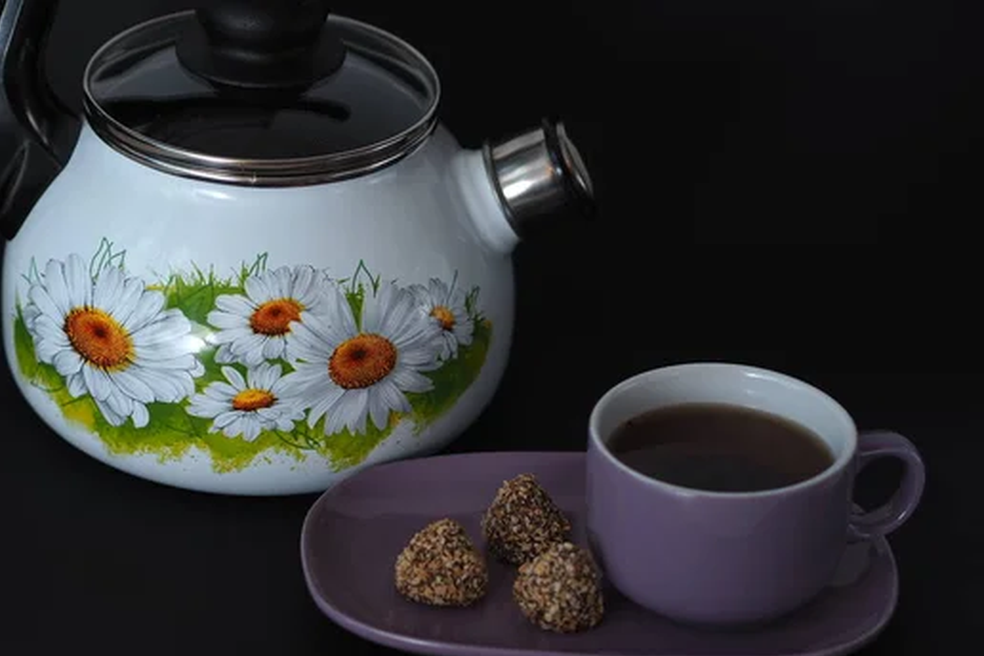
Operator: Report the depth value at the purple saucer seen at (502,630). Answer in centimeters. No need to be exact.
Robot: around 120 cm
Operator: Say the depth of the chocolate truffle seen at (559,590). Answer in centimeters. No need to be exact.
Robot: around 119 cm
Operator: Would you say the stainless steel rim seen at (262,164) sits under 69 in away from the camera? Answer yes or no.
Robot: yes
